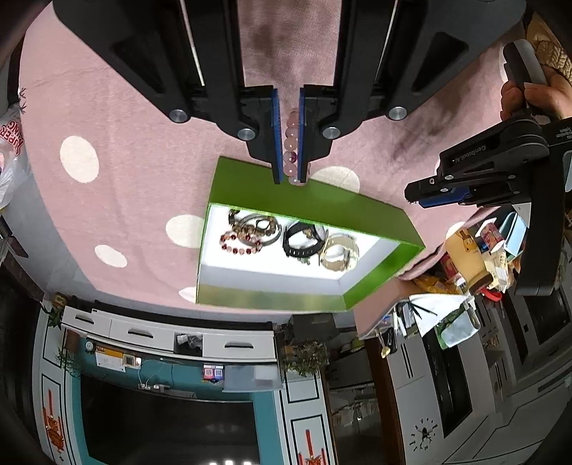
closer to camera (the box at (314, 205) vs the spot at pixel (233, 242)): The box at (314, 205)
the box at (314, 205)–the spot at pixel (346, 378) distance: 3.700 m
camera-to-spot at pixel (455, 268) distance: 0.421 m
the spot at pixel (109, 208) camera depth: 0.228 m
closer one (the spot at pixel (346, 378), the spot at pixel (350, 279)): The spot at pixel (350, 279)
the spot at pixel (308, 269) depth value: 0.394 m
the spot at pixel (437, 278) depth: 0.459 m
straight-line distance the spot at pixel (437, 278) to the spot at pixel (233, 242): 0.491 m
